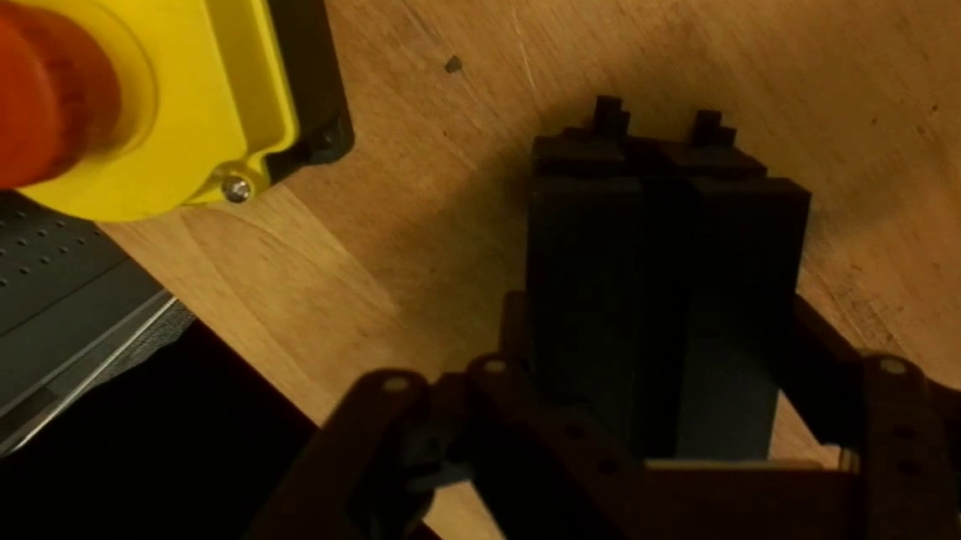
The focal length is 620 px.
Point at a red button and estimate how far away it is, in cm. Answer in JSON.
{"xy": [57, 75], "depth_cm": 12.1}
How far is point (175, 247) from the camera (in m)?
0.241
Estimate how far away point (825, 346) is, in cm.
13.5
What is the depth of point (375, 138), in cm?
22.3
